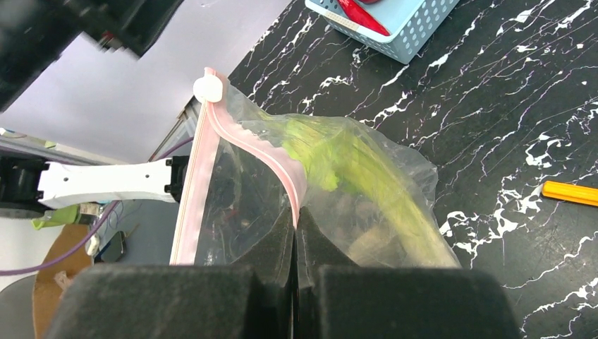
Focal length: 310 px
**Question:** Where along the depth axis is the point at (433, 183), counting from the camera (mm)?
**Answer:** 412

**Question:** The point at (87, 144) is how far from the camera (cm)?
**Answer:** 74.0

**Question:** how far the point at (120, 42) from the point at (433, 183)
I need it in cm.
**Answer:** 38.6

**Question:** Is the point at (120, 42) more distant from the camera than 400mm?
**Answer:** no

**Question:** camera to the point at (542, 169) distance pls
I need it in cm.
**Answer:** 35.0

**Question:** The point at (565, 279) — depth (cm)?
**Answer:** 31.6

